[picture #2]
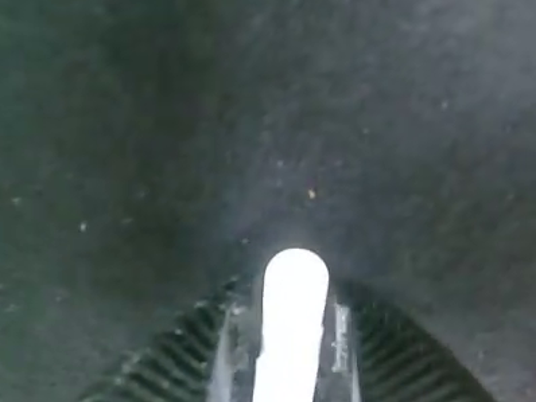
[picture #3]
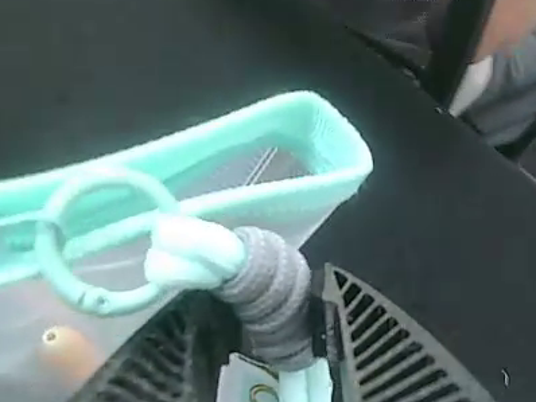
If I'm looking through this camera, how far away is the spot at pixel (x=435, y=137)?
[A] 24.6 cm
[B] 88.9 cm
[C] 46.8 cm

[C] 46.8 cm

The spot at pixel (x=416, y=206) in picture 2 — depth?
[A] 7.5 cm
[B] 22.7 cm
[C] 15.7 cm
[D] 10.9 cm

[D] 10.9 cm

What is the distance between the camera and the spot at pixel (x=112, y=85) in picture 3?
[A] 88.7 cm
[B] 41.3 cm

[B] 41.3 cm

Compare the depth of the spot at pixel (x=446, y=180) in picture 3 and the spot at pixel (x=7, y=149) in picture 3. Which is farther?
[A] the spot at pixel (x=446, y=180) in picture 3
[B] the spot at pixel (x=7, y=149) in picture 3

[A] the spot at pixel (x=446, y=180) in picture 3

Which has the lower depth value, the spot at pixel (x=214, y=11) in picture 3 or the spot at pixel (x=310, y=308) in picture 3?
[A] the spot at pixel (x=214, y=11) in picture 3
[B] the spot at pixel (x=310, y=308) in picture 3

[B] the spot at pixel (x=310, y=308) in picture 3

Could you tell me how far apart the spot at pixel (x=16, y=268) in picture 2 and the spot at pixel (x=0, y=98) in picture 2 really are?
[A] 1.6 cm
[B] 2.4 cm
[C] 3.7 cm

[C] 3.7 cm

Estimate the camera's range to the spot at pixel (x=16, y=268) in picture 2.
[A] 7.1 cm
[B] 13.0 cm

[B] 13.0 cm

